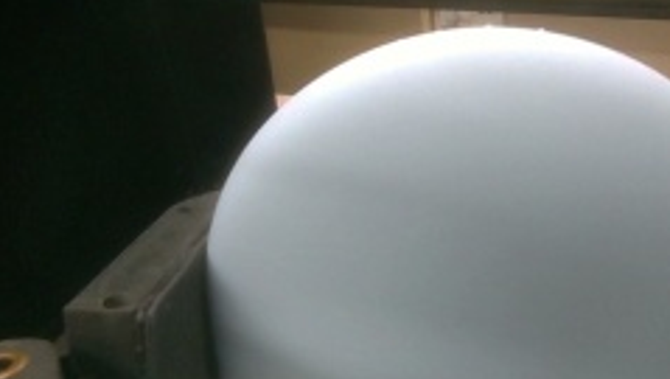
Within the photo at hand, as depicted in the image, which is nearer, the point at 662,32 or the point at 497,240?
the point at 497,240

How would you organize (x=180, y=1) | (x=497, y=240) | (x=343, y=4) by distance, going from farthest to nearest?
(x=180, y=1)
(x=343, y=4)
(x=497, y=240)

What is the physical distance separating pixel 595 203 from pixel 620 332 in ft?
0.051

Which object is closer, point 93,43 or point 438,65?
point 438,65

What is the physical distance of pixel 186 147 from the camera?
1.466 metres

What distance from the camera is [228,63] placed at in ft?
4.525

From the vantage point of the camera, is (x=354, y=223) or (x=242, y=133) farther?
(x=242, y=133)

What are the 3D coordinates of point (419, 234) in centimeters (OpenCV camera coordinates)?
(1.0, 0.5, 7.0)

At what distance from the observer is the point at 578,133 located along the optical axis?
0.068 metres

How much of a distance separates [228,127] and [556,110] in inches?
56.02

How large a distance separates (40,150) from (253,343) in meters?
1.343

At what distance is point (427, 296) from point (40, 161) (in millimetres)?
1365

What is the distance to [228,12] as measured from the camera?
1.322m

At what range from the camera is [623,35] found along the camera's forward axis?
1.358 meters

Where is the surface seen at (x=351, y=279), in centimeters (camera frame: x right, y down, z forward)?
(0.2, 1.1, 7.2)

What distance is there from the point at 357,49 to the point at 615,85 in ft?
5.866

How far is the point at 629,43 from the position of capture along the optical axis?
1.361 meters

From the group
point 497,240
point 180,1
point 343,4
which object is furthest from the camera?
point 180,1

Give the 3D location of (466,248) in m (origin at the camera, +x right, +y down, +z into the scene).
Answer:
(0.015, 0.007, 0.069)

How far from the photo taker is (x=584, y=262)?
67mm

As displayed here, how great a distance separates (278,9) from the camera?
191.1 cm

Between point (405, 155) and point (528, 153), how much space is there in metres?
0.014

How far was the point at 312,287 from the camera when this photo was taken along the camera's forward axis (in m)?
0.074
